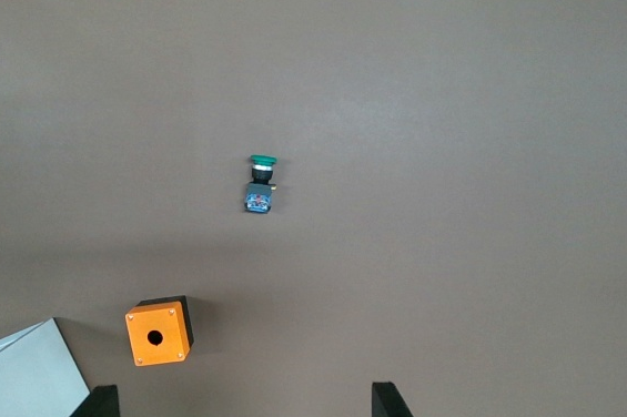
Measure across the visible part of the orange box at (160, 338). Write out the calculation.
Physical size ≈ 8.9 cm
Endpoints: (154, 300), (165, 362)
Apparent size = √((165 - 154)² + (362 - 300)²) = 63 px
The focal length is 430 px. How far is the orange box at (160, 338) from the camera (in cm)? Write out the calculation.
Distance from the camera = focal length × physical size / apparent size = 430 × 8.9 / 63 = 60.7 cm
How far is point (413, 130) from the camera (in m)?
0.60
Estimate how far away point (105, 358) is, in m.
0.67
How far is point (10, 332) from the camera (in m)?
0.67
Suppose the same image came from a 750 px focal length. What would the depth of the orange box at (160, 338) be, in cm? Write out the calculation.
Distance from the camera = focal length × physical size / apparent size = 750 × 8.9 / 63 = 106.0 cm
